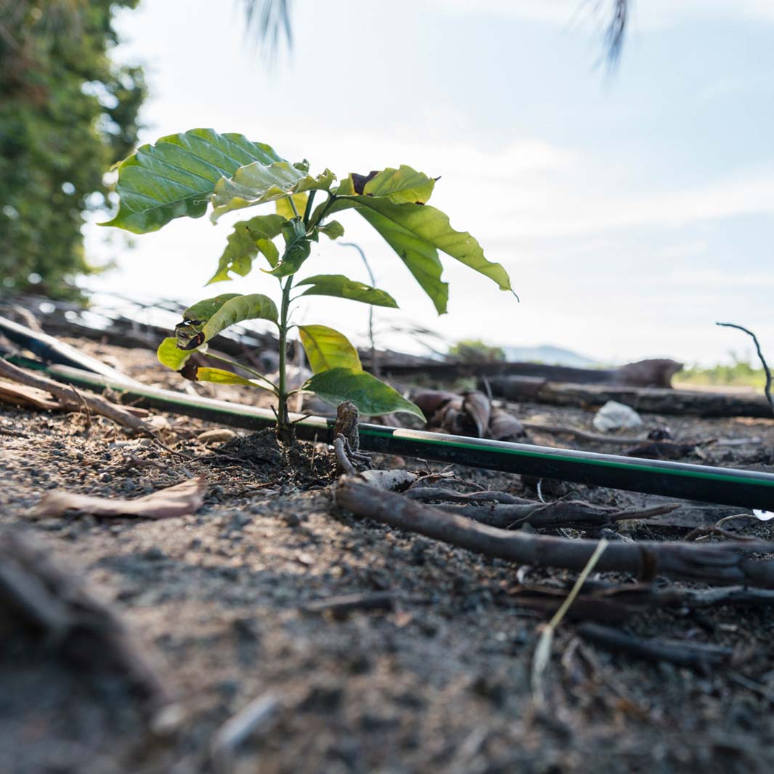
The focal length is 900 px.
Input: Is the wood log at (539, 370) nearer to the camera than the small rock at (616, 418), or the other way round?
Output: The small rock
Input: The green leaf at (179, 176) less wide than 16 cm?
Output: Yes
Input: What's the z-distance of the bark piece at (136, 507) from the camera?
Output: Approximately 58.6 cm
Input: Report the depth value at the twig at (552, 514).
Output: Approximately 64.1 cm
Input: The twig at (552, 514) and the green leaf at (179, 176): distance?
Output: Approximately 38.3 cm
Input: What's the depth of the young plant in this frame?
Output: Approximately 71.4 cm
